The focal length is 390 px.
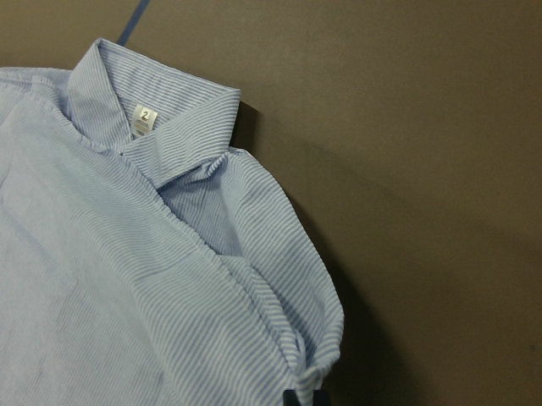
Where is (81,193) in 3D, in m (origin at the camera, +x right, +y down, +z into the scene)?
(-0.133, -0.006, 0.273)

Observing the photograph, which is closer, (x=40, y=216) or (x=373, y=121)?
(x=373, y=121)

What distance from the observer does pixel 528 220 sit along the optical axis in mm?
197

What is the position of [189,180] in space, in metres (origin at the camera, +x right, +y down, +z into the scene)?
(-0.055, -0.014, 0.261)

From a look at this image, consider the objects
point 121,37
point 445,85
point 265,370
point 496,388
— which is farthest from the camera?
point 121,37

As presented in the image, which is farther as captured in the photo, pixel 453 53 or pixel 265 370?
pixel 453 53

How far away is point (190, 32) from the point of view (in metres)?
0.31

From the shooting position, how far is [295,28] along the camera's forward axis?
270 millimetres

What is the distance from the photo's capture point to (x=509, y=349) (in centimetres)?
19.3

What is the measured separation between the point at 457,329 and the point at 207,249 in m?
0.14

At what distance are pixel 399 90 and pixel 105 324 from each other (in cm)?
23.1

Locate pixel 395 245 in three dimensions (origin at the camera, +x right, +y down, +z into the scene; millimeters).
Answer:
(70, 25, 222)

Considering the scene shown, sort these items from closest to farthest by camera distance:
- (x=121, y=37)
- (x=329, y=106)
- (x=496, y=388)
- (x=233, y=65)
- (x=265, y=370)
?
(x=265, y=370) → (x=496, y=388) → (x=329, y=106) → (x=233, y=65) → (x=121, y=37)

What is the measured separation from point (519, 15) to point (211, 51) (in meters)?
0.20

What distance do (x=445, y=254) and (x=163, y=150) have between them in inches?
7.37

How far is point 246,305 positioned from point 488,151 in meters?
0.15

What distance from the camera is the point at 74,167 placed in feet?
0.94

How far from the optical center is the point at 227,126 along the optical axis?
25.0 cm

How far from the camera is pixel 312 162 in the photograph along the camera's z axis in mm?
249

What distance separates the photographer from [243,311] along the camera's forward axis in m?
0.18

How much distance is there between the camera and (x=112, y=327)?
0.24 meters

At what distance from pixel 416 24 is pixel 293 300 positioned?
0.18 meters

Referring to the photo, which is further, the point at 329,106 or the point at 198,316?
the point at 329,106
